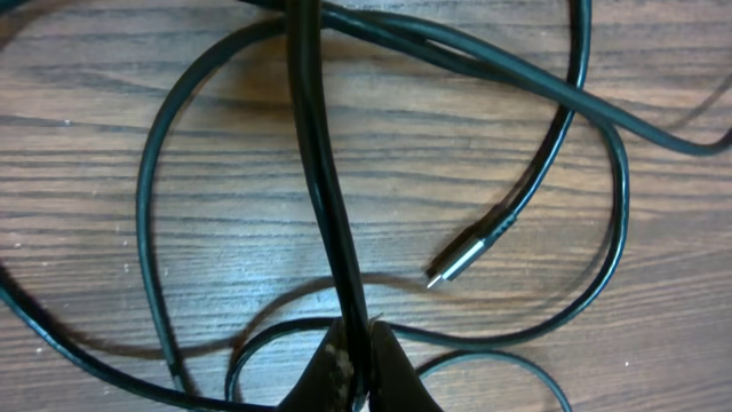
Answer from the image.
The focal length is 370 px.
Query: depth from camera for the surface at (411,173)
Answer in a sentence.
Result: Along the camera's viewing axis, the surface at (411,173) is 13.5 cm out.
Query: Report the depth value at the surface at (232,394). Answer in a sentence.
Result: In camera coordinates, the surface at (232,394) has a depth of 15.7 cm.
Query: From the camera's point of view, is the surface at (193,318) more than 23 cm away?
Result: nope
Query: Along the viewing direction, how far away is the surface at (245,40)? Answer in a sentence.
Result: Along the camera's viewing axis, the surface at (245,40) is 10.9 cm out.
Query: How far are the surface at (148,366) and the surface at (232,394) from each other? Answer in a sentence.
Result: The estimated distance from the surface at (232,394) to the surface at (148,366) is 3.6 cm.
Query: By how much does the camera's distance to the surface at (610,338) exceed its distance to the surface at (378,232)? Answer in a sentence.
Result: The surface at (610,338) is farther from the camera than the surface at (378,232) by 4.6 cm.
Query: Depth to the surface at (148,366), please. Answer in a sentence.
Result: The camera sees the surface at (148,366) at a depth of 14.6 cm.
